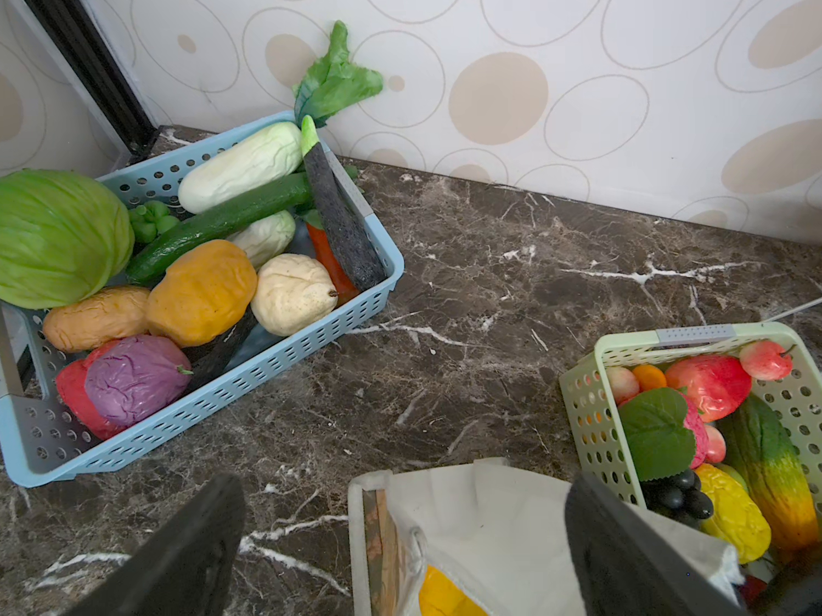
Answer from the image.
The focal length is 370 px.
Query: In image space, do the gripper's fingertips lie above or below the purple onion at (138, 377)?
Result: In the camera image, the gripper's fingertips are below the purple onion at (138, 377).
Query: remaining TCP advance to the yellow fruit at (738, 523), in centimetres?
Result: Still 11.3 cm.
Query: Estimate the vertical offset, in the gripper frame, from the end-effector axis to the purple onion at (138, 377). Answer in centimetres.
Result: Move the gripper 6.7 cm down.
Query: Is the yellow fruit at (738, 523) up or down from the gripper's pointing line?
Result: You'd move down.
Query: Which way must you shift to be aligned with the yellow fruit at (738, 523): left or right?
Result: Right, no doubt.
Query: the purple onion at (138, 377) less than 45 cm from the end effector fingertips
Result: Yes.
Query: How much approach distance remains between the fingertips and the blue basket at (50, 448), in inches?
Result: 4.8 in forward.
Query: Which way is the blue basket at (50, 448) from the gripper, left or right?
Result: left
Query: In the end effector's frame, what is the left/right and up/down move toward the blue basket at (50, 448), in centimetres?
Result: You'd move 24.1 cm left and 11.9 cm down.
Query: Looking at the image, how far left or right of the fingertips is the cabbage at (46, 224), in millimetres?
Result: Just about 237 mm left.
